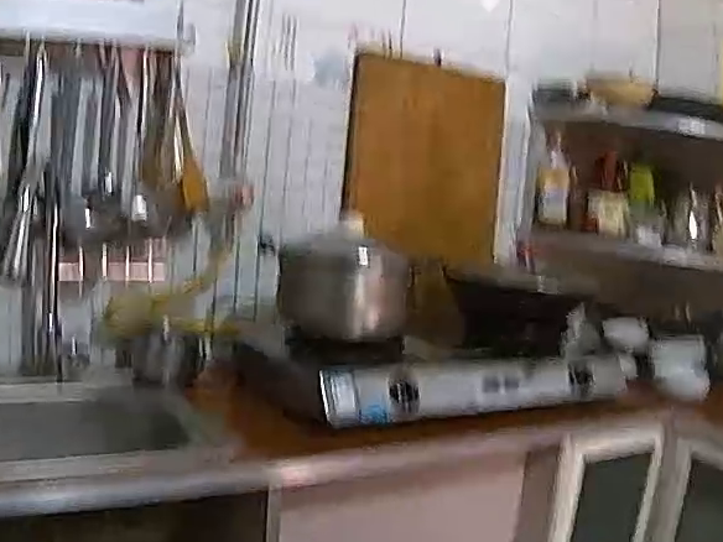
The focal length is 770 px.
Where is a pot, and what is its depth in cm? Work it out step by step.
Location: (346, 290)
Edge pixels: (279, 278), (410, 278)
Size in pixels = 410 - 279 = 131 px
Physical size: about 22.5 cm
Depth = focal length * physical size / size in pixels = 770 * 22.5 / 131 = 132.3 cm
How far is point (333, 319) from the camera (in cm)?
128.3
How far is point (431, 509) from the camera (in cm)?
129.7
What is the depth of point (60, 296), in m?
1.337
